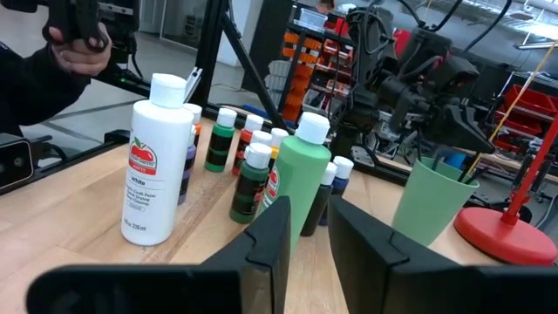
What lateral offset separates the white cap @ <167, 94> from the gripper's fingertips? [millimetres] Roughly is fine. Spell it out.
One hundred one millimetres left

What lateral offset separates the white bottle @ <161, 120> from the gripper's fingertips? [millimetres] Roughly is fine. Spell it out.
One hundred five millimetres left

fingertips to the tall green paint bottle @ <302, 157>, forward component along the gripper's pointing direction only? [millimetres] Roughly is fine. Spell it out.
One hundred thirty-seven millimetres

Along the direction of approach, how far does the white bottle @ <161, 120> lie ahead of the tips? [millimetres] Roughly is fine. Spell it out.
One hundred twenty-four millimetres

